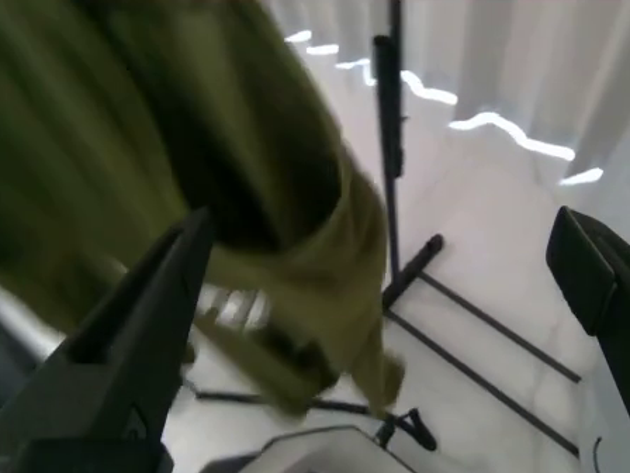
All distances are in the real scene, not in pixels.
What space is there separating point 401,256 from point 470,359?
1.098ft

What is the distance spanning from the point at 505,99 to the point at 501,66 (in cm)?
11.0

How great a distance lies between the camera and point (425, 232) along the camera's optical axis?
4.261ft

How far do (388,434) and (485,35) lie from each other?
109.1 cm

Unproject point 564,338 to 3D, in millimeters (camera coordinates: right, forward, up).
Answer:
(610, 1066, -249)

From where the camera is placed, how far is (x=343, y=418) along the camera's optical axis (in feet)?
3.462

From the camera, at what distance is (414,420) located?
99.5 cm

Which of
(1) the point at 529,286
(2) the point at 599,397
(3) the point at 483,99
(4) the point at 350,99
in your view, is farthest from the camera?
(4) the point at 350,99

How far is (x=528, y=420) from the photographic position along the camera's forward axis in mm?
987

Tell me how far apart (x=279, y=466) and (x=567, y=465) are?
2.025 feet

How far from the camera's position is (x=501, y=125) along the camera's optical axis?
1.454 meters

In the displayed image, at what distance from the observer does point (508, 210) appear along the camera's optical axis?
1291 mm

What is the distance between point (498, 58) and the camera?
130.9 cm

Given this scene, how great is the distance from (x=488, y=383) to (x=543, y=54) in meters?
0.884

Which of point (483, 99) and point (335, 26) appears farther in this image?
point (335, 26)

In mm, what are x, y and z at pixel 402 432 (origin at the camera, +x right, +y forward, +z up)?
(200, 1016, -443)

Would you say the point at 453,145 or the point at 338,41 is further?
the point at 338,41

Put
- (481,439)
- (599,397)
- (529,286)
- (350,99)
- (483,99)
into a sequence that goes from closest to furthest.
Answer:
(599,397) → (481,439) → (529,286) → (483,99) → (350,99)

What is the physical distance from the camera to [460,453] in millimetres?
979

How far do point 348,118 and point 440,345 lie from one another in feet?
2.865

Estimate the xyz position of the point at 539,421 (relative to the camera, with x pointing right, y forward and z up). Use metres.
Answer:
(0.502, 0.980, -0.415)

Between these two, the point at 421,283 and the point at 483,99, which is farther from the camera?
the point at 483,99

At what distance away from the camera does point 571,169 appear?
4.310 feet
